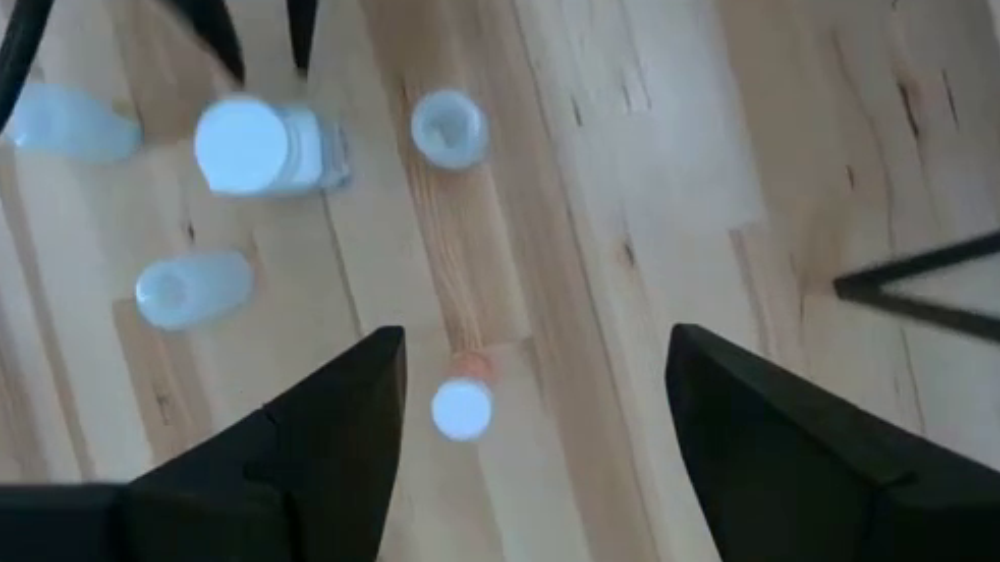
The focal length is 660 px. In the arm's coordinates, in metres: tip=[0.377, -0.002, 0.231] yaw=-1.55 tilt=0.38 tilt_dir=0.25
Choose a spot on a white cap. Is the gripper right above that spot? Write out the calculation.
White cap: at (461, 406)
Where the gripper would land: (538, 282)
Offset right in the picture ≈ -0.033 m
Offset up in the picture ≈ -0.051 m
Picture right, in the arm's axes = (cos(yaw), sin(yaw)) = (cos(-1.55), sin(-1.55)) = (0.021, -1.000)
Picture up, in the arm's axes = (-sin(yaw), cos(yaw)) = (1.000, 0.021)
Move = offset right × picture right + offset up × picture up = -0.033 × (0.021, -1.000) + (-0.051) × (1.000, 0.021) = (-0.052, 0.032) m
Goal = tip + move = (0.377, -0.002) + (-0.052, 0.032) = (0.325, 0.030) m
Distance to move = √((-0.052)² + 0.032²) = 0.061 m
Lined up (within 0.02 m)? 0.061 ≥ 0.02, so no
